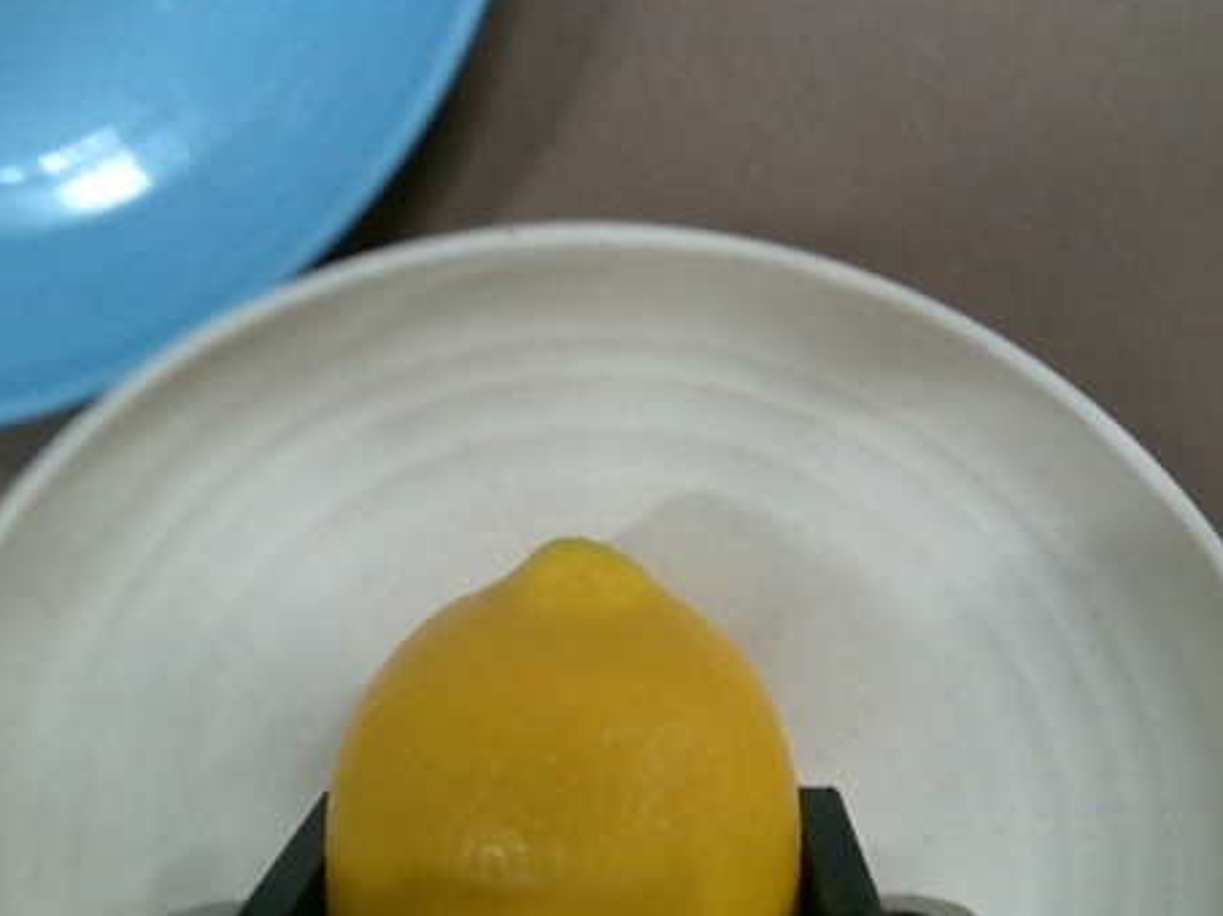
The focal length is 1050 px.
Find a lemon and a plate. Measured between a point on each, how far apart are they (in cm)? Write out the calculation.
Lemon: pixel (562, 836), depth: about 11.6 cm
Plate: pixel (1005, 636), depth: about 15.8 cm
Difference across the image: about 6.5 cm
Depth difference = 15.8 - 11.6 = 4.2 cm
Straight-line distance = sqrt(difference across the image^2 + depth difference^2) = sqrt(6.5^2 + 4.2^2) = 7.7 cm
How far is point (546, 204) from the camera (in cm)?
17.2
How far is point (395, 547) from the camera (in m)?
0.163
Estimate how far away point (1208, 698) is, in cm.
15.0
